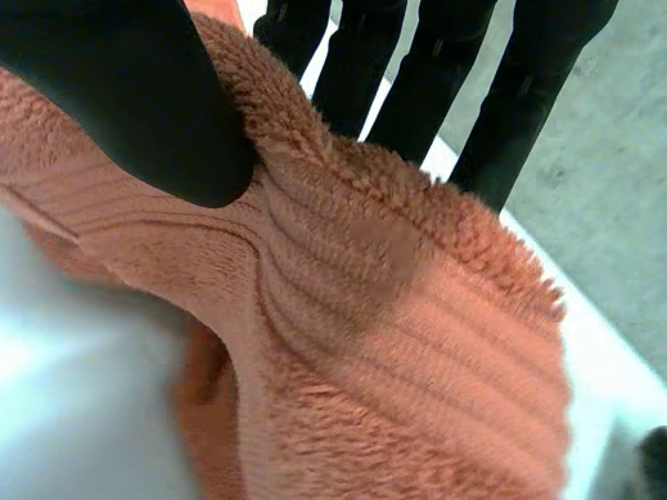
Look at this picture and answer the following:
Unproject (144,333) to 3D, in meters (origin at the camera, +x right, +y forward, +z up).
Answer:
(-0.085, 0.223, -0.037)

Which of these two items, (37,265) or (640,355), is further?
(640,355)

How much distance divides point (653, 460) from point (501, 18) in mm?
504

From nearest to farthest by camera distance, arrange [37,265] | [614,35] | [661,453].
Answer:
[37,265], [661,453], [614,35]

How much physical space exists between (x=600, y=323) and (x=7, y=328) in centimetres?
60.5

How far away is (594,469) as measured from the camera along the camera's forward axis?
379mm

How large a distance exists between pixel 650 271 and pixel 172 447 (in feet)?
1.900

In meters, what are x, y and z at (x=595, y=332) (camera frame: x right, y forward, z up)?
(0.289, 0.575, -0.091)

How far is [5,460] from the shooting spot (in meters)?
0.164

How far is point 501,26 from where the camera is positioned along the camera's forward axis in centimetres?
62.3

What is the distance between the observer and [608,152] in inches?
23.21

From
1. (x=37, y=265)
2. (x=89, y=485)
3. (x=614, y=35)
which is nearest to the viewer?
(x=89, y=485)

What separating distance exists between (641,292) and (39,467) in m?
0.628

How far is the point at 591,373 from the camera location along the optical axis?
0.491m

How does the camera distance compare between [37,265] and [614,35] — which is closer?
[37,265]

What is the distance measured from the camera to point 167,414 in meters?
0.208

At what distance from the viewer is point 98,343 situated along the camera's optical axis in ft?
0.684

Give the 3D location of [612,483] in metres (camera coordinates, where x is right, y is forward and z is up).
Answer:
(0.203, 0.382, -0.170)

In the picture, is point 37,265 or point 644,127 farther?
point 644,127

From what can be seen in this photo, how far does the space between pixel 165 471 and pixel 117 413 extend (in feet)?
0.096

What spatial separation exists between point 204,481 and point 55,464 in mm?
56

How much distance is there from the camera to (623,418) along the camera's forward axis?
47.0 centimetres

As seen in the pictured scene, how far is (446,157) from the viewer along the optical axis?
658 mm
